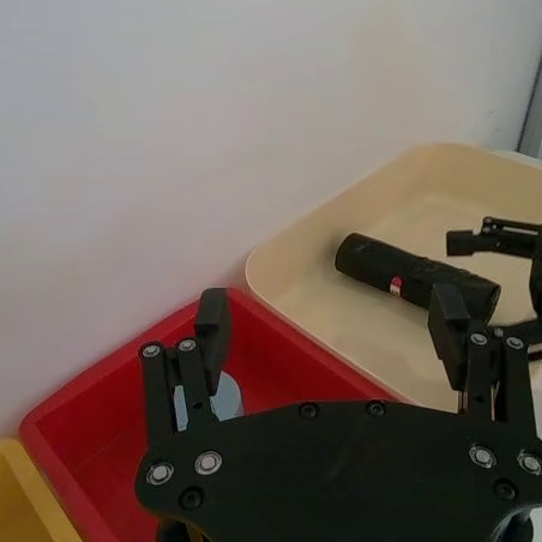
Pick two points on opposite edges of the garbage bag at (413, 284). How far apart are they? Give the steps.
Real size ≈ 5.0 cm
Edges: (408, 301), (424, 256)
Size in pixels = √((424 - 408)² + (301 - 256)²) = 48 px
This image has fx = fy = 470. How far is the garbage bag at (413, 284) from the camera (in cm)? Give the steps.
Distance from the camera = focal length · real size / size in pixels = 470 · 5.0 / 48 = 49.0 cm
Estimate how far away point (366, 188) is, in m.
0.558
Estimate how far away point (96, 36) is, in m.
0.260
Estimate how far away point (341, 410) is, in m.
0.120
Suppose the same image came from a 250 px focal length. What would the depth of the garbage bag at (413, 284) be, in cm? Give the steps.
Distance from the camera = focal length · real size / size in pixels = 250 · 5.0 / 48 = 26.0 cm
